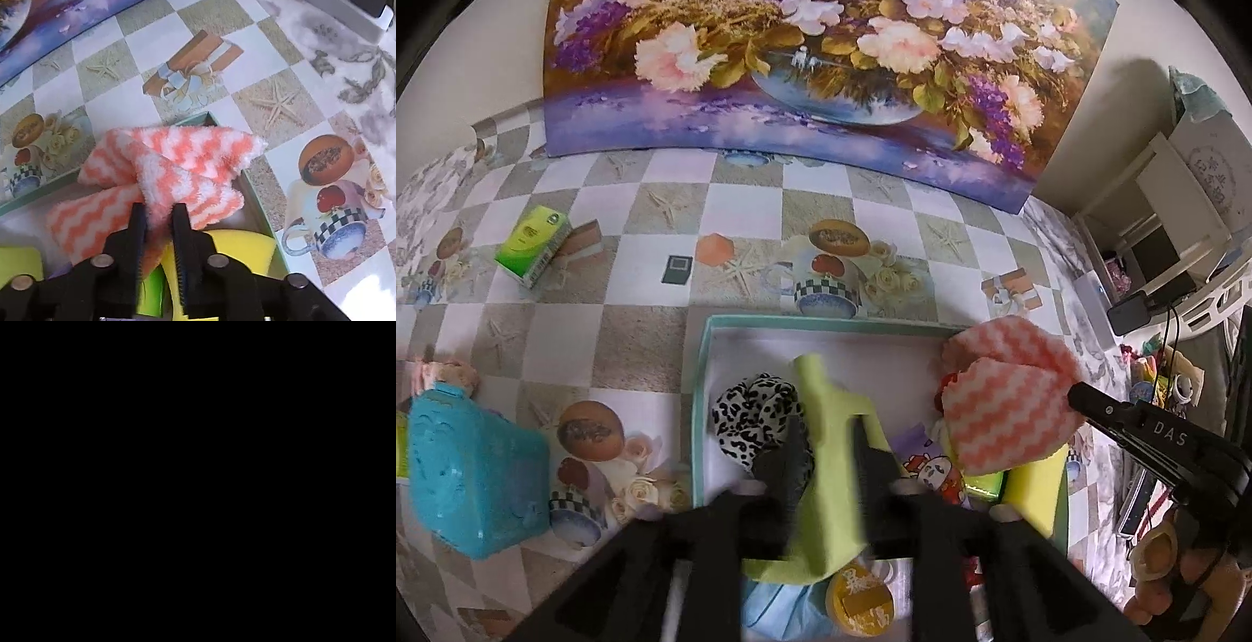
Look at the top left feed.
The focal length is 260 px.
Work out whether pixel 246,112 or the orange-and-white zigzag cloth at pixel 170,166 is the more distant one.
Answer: pixel 246,112
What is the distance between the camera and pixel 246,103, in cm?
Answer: approx. 22.5 cm
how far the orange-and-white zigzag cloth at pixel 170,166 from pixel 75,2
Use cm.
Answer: approx. 25.9 cm
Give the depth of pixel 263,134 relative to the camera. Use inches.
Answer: approx. 8.5 in
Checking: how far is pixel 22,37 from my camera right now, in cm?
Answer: approx. 25.0 cm
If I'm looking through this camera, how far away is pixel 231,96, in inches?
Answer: approx. 9.0 in
